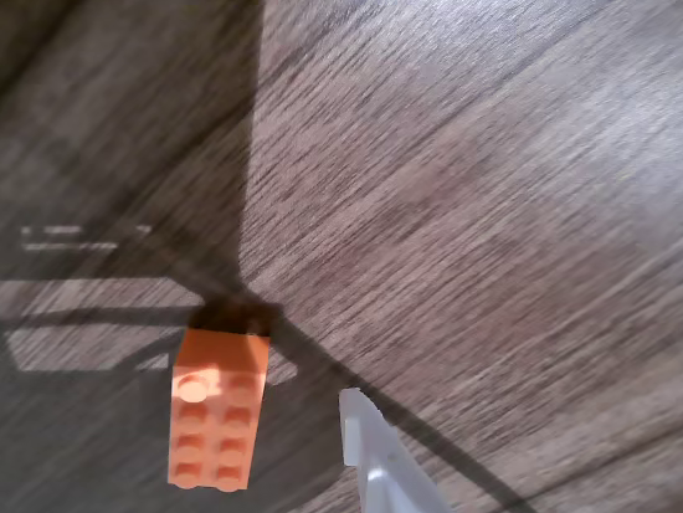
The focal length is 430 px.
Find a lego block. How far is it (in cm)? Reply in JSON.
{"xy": [219, 411], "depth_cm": 8.7}
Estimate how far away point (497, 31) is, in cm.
6.8
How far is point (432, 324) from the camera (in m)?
0.092
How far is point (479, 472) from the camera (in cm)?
11.3
